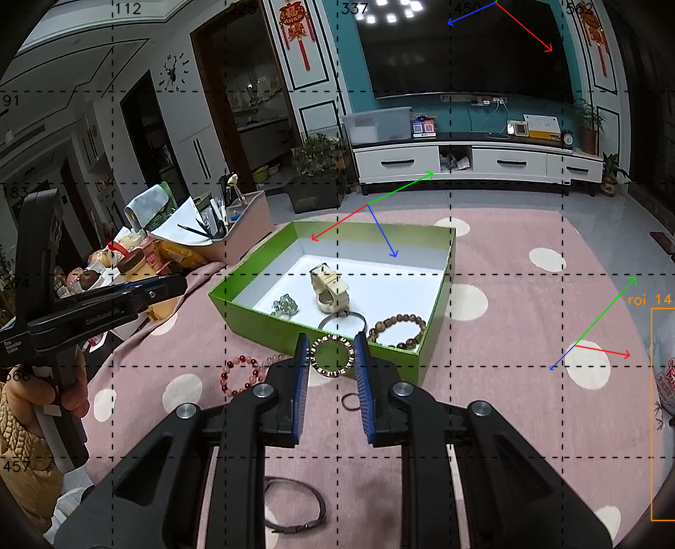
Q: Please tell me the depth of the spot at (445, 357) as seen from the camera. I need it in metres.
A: 0.251 metres
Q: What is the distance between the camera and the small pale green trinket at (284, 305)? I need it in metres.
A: 0.354 metres
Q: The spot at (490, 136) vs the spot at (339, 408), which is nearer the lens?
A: The spot at (339, 408)
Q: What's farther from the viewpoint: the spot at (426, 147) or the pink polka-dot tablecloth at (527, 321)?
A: The spot at (426, 147)
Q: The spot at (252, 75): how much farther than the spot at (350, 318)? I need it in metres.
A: 2.779 metres
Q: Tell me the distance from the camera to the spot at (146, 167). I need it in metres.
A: 2.896 metres
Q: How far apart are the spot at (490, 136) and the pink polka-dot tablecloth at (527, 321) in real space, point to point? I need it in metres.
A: 1.813 metres
